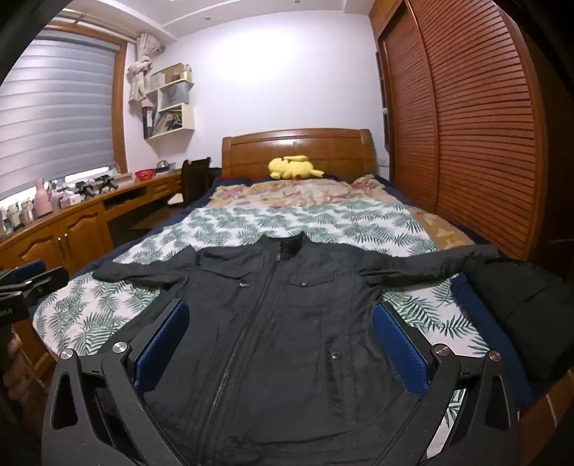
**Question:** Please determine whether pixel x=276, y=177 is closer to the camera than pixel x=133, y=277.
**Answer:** no

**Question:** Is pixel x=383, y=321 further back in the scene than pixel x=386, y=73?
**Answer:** no

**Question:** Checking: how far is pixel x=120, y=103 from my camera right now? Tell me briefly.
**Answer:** The distance between the lens and pixel x=120, y=103 is 1.39m.

